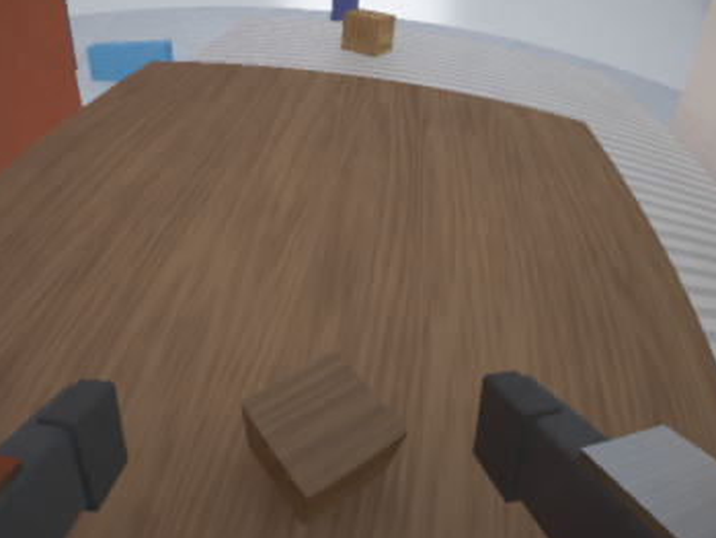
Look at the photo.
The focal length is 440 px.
The cube near x=321, y=436 lies at roughly 0.10 m from the camera.
The distance between the lens and the spot at x=606, y=315 is 0.19 m.
In this image, the depth of the spot at x=27, y=216 is roughly 0.19 m.
